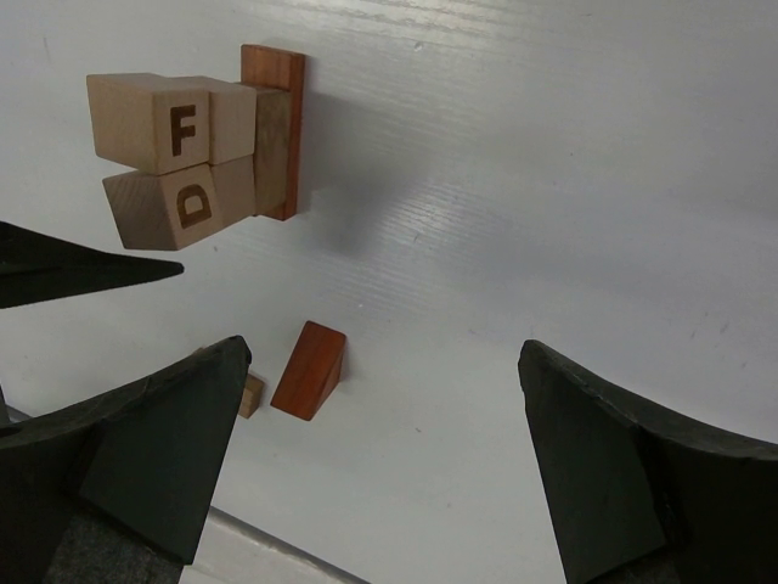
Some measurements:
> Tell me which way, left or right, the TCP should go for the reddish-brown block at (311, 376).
left
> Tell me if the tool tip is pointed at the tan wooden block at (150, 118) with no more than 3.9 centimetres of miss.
no
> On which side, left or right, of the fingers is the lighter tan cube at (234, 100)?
left
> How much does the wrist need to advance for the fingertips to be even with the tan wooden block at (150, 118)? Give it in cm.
7.2
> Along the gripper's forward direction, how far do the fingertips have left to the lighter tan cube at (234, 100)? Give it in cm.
11.0
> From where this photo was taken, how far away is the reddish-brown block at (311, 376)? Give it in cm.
30.8
